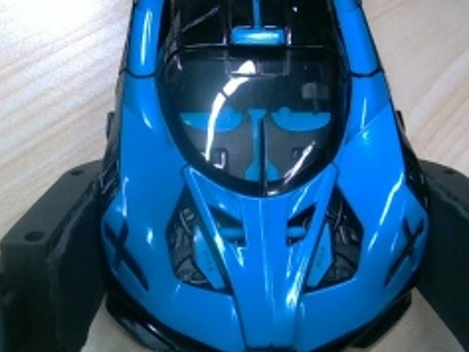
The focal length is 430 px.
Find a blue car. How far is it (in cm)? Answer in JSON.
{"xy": [264, 194], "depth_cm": 7.8}
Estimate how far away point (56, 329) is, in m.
0.064
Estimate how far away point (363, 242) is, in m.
0.075
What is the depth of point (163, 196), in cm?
7.8
